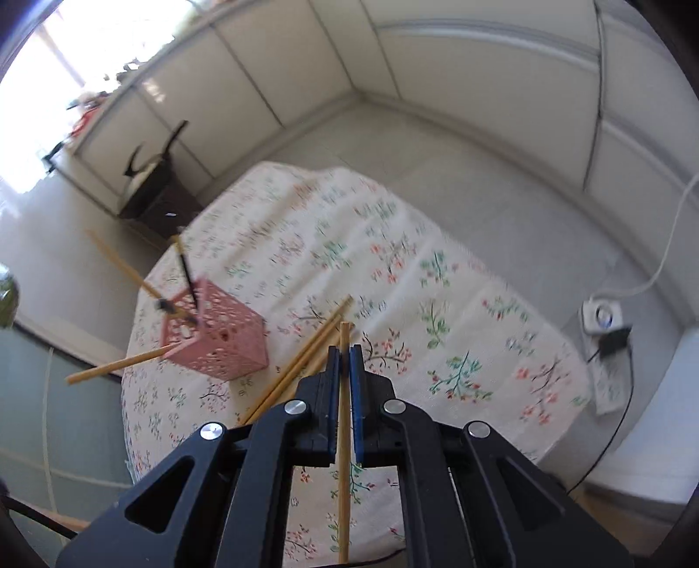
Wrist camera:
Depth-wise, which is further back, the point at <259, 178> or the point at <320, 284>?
point at <259, 178>
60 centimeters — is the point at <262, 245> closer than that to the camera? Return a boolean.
true
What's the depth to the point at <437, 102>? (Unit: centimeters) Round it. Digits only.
67
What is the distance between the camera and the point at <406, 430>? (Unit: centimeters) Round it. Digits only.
7
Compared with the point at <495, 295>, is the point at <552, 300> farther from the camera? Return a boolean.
true
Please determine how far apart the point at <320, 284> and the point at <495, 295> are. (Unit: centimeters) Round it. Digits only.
19
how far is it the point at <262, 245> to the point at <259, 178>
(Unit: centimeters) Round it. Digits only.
19
